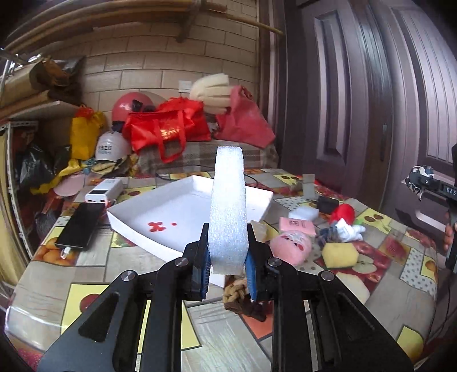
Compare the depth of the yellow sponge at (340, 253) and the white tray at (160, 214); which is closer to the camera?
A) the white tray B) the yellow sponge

B

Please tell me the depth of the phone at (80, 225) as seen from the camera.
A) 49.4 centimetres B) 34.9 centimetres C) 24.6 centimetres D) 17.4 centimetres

C

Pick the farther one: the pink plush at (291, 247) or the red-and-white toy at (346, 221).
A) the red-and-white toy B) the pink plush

A

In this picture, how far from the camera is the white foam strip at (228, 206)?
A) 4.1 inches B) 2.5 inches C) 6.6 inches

A

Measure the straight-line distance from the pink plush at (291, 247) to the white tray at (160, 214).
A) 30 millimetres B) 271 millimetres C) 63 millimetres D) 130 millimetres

B

